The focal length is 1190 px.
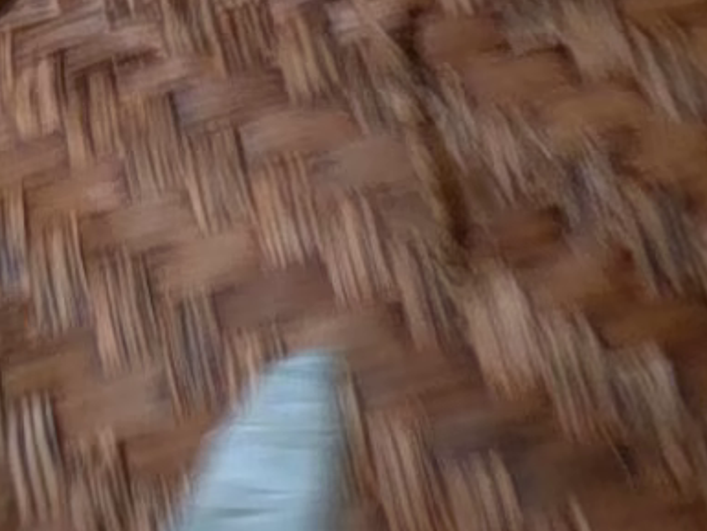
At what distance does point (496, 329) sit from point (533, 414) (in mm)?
20

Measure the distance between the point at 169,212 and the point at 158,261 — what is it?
0.039ft

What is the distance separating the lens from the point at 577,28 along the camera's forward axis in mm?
270

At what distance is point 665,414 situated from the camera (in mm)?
228

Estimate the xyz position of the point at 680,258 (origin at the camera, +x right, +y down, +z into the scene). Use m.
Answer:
(0.067, -0.001, 0.241)

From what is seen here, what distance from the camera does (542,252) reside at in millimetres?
247

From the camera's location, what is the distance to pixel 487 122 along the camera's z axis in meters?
0.26

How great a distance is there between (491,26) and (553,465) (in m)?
0.10

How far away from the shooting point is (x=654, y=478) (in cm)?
22.3

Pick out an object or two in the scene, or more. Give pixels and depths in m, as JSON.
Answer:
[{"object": "lid", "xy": [456, 162], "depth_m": 0.259}]

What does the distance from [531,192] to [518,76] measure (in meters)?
0.03

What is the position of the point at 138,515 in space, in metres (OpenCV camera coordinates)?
(-0.043, 0.051, 0.238)

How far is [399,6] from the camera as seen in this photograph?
0.28 metres

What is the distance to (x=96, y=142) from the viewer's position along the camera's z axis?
0.913 feet

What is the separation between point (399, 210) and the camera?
0.26 m
